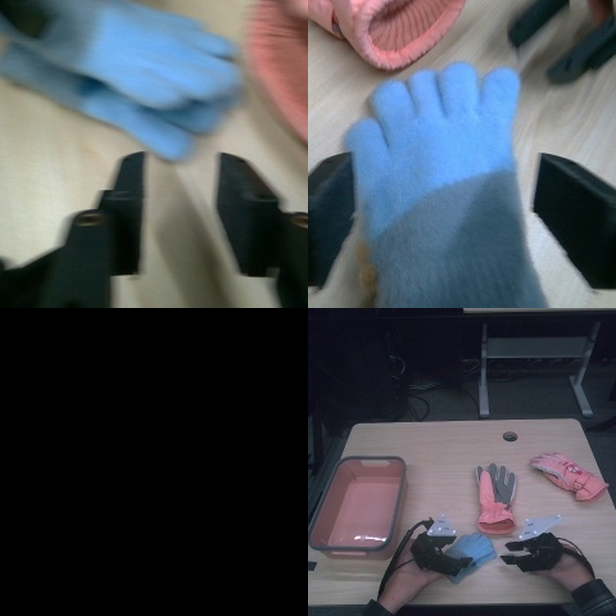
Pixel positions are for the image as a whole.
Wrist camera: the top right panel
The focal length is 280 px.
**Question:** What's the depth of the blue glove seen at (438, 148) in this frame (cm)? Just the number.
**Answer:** 13.0

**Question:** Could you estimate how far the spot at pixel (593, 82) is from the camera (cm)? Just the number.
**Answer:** 20.8

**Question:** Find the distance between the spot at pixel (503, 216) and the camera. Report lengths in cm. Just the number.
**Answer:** 10.4

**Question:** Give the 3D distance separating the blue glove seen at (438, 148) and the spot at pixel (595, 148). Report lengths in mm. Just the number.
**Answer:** 105

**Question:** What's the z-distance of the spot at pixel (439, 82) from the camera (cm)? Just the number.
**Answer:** 16.2

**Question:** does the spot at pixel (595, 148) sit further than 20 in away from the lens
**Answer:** no

